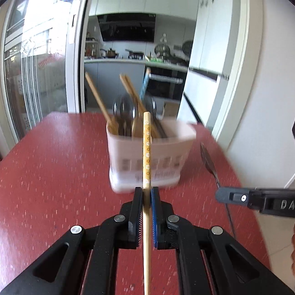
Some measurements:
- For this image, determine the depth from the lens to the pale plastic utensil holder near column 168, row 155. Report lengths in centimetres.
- 24.0 centimetres
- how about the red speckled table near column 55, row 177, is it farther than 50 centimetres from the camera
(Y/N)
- N
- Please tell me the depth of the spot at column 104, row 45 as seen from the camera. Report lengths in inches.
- 72.6 inches
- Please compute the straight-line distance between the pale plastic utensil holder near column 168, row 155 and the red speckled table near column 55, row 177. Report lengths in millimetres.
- 262 millimetres
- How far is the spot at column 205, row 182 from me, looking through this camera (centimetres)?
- 32.2 centimetres
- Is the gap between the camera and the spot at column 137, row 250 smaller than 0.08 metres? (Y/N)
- N
